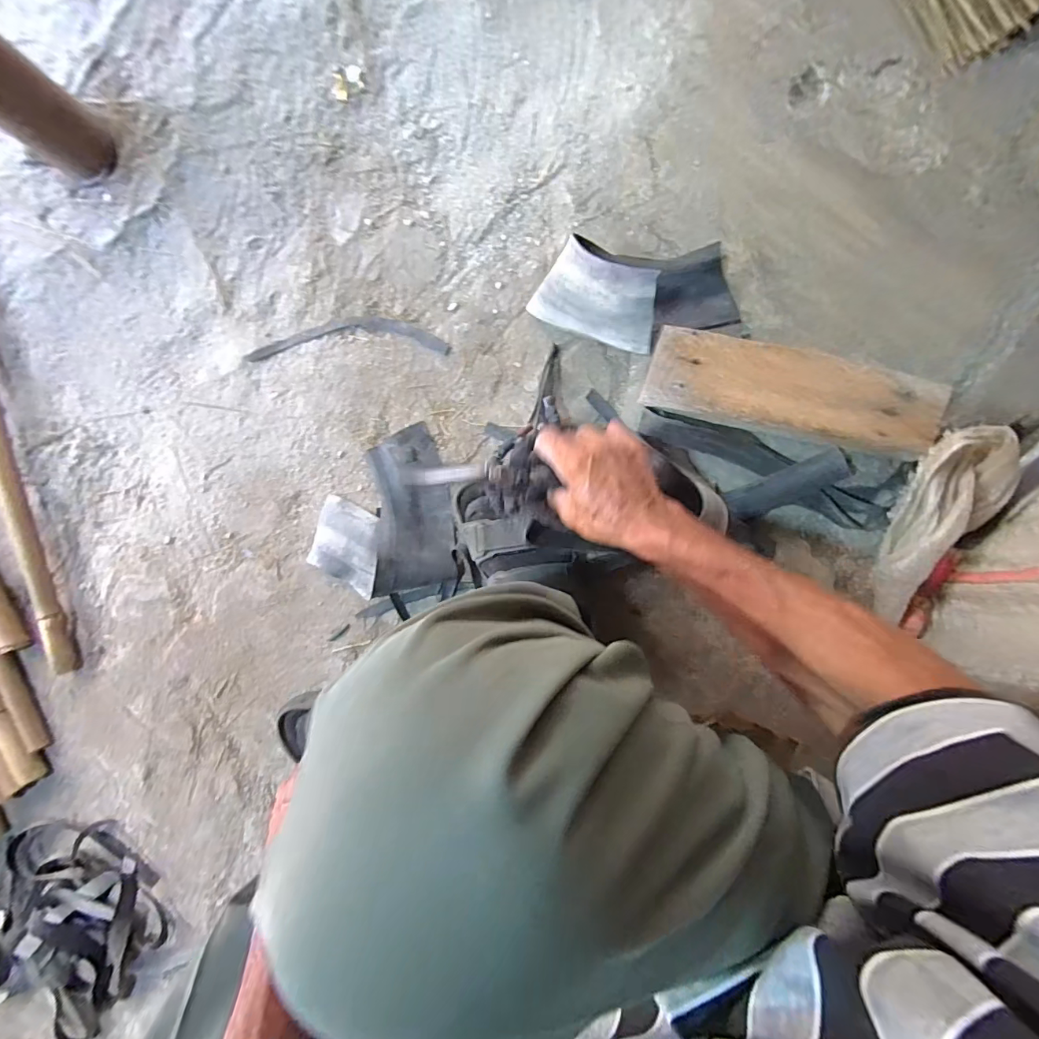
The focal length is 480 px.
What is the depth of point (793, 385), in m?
0.510
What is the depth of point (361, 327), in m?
0.616
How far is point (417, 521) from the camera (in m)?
0.579
